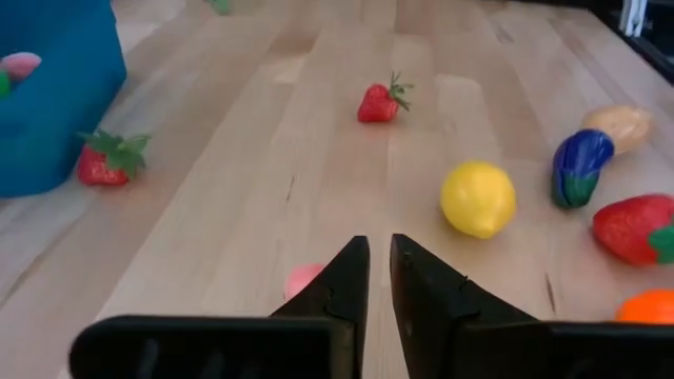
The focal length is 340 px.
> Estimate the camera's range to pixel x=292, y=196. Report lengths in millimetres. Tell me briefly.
The depth of pixel x=292, y=196 is 229 millimeters.
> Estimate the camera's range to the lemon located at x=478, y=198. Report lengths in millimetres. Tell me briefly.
The depth of the lemon located at x=478, y=198 is 195 millimeters.
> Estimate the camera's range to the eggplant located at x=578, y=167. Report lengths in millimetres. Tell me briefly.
The depth of the eggplant located at x=578, y=167 is 238 millimeters.
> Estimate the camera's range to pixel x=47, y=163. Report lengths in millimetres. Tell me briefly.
The depth of pixel x=47, y=163 is 207 millimeters.
